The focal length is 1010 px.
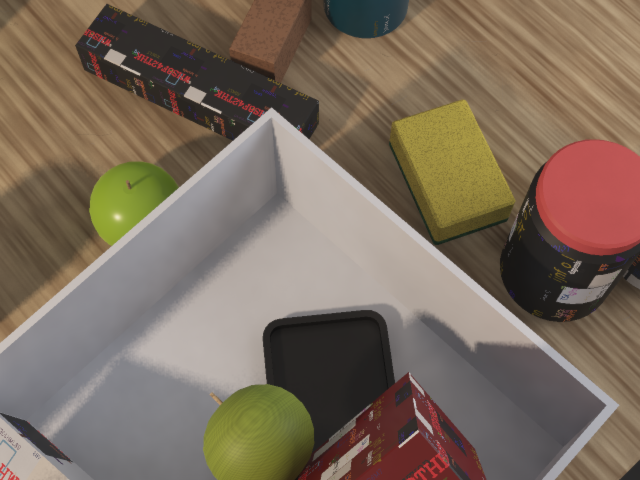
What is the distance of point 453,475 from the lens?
0.496 m

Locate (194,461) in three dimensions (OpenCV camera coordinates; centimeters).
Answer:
(-8.9, 15.7, 71.7)

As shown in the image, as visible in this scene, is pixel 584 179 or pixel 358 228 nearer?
pixel 584 179

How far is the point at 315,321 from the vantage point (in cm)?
74.9

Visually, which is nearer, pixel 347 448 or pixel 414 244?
pixel 347 448

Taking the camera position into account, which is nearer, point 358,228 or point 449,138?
point 358,228

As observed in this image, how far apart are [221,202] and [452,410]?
22.5 centimetres

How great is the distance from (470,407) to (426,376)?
3.9cm

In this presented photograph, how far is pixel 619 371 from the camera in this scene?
2.456 ft

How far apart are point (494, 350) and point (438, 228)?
0.113 metres

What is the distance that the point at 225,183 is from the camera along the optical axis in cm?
71.3

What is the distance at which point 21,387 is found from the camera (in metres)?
0.684

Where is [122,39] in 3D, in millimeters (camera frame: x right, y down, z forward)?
(-160, -162, 819)

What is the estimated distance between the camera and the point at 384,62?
0.857m

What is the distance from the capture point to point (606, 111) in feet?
2.751

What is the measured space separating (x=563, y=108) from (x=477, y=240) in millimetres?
143

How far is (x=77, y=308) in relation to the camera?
667 mm

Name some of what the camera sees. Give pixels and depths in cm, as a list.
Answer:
- box [187, 76]: 80.5 cm
- jar [574, 231]: 64.2 cm
